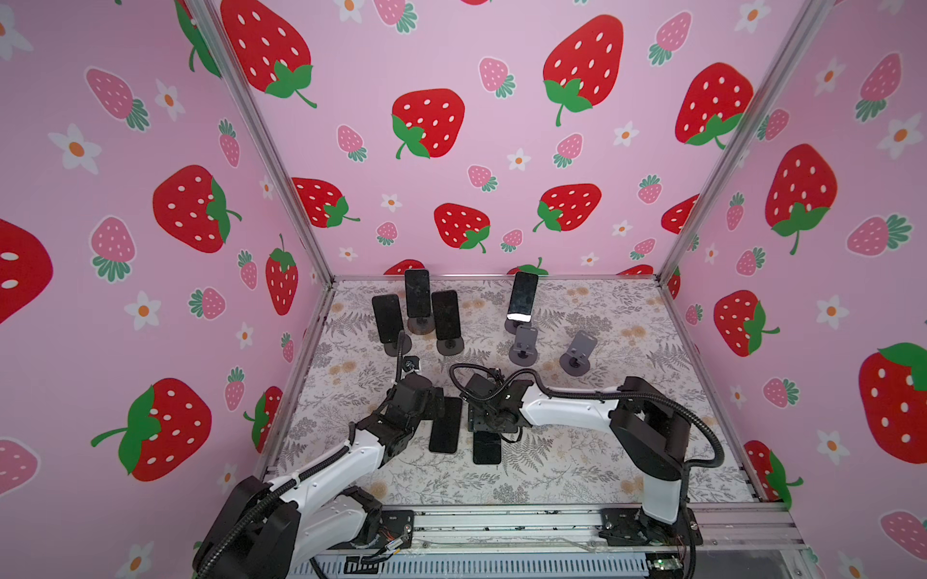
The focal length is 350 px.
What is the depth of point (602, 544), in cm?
74.4
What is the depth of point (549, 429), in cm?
89.3
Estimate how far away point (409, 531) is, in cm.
74.8
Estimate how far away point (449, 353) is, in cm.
104.2
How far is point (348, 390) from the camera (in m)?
0.965
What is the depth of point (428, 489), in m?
0.811
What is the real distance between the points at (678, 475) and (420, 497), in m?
0.554
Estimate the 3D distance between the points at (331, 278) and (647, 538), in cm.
117.5
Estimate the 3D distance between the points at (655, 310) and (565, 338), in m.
0.335
